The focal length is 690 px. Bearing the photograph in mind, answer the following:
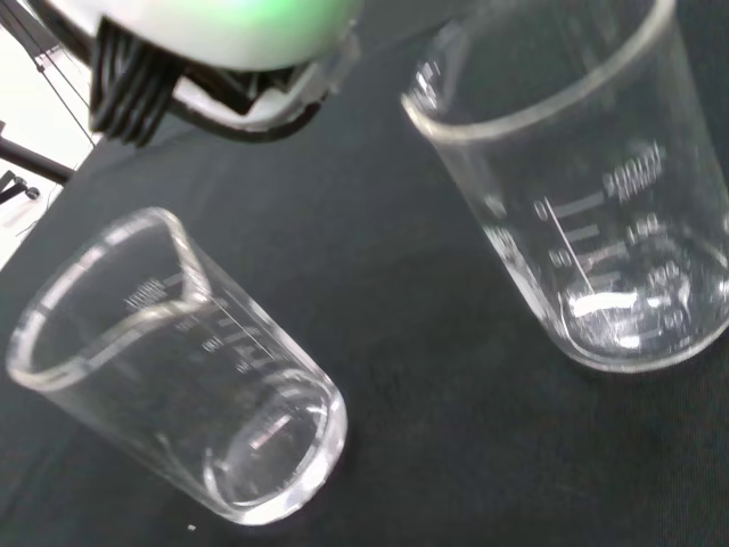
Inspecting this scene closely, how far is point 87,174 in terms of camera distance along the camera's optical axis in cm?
63.1

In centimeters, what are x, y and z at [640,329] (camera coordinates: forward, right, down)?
(21.6, 8.4, 1.7)

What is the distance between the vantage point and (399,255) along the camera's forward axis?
12.39 inches

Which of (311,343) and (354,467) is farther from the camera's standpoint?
(311,343)

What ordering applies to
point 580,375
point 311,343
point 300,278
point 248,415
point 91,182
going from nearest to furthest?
1. point 580,375
2. point 248,415
3. point 311,343
4. point 300,278
5. point 91,182

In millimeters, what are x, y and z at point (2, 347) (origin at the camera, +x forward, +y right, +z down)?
(474, -246, 49)

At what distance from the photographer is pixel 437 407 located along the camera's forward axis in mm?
246

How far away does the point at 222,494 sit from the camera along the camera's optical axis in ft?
0.834

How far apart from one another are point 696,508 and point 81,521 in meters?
0.250

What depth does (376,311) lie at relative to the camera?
29.7cm

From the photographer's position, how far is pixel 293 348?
25.3cm

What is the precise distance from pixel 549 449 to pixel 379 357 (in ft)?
0.276

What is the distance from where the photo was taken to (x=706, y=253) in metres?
0.215

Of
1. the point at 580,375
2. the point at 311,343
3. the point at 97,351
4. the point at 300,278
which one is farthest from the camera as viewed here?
the point at 300,278

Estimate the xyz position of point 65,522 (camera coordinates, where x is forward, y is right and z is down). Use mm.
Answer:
(313, -135, 111)

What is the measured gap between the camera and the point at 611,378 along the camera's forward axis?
218mm

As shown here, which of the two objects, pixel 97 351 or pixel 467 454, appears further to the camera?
pixel 467 454

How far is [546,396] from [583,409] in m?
0.014

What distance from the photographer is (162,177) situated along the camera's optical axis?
0.530 metres

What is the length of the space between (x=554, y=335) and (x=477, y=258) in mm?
61

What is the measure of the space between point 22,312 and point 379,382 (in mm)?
337

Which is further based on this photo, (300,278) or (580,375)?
(300,278)

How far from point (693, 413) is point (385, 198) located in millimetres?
191
